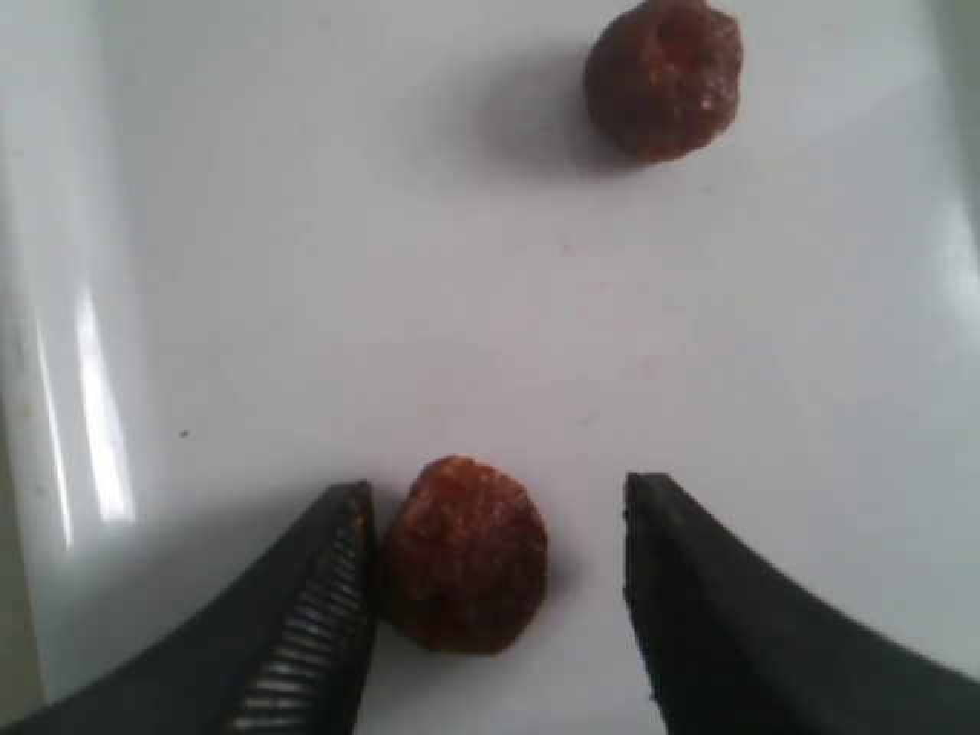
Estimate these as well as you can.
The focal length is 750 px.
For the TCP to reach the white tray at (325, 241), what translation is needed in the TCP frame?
1.2 inches left, 1.6 inches up, 1.1 inches forward.
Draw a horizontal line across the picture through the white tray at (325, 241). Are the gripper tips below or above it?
Below.
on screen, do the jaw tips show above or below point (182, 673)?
Above.
